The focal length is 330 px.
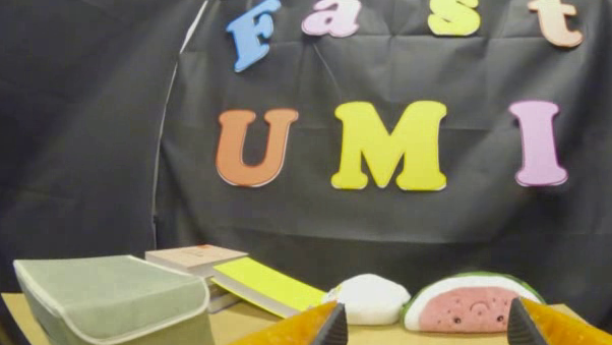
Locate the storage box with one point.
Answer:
(112,313)

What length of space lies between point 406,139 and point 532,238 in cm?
52.3

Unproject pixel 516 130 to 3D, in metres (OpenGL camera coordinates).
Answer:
(0.626, 0.150, -0.833)

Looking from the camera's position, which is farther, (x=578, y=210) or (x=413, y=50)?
(x=413, y=50)

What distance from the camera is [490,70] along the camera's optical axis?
0.909 metres

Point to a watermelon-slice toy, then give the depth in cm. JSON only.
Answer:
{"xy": [474, 303], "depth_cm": 51.8}

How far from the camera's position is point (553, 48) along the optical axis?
81.4cm

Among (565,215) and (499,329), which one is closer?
(499,329)

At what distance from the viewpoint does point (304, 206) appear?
105.2 centimetres

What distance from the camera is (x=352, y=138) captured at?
1039 millimetres

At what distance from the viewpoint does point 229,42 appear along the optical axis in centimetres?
138.3

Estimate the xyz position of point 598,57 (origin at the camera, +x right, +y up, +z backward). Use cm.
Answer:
(93.9, 47.4, -71.1)

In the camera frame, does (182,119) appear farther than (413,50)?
Yes

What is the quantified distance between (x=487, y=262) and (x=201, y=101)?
1258 millimetres

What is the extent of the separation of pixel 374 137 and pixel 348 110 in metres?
0.146

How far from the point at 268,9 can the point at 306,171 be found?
908mm

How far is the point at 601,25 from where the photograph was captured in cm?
70.6

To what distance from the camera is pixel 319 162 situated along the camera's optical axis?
106.6 cm

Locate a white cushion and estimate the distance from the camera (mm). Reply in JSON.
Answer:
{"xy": [369, 298], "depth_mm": 626}

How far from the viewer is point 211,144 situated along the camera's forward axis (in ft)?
4.121
